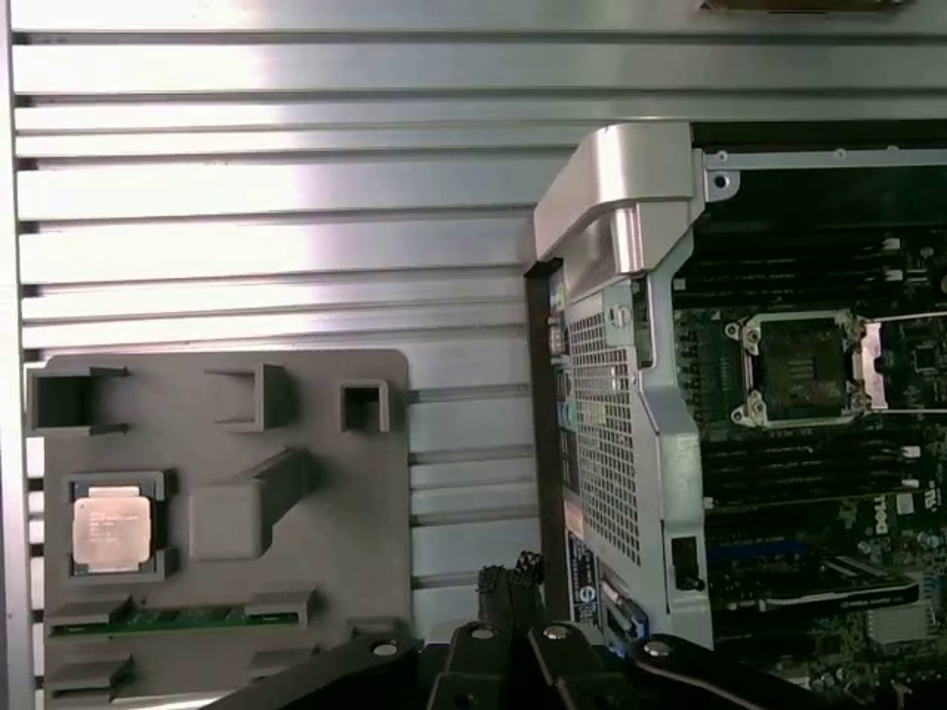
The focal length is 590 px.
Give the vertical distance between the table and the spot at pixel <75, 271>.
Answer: 0 mm
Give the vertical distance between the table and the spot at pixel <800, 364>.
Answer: 21 mm
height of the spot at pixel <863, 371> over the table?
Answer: 27 mm
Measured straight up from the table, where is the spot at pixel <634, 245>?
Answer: 163 mm
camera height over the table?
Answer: 382 mm
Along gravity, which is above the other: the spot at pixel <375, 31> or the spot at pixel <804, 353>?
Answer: the spot at pixel <804, 353>
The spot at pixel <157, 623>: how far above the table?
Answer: 28 mm
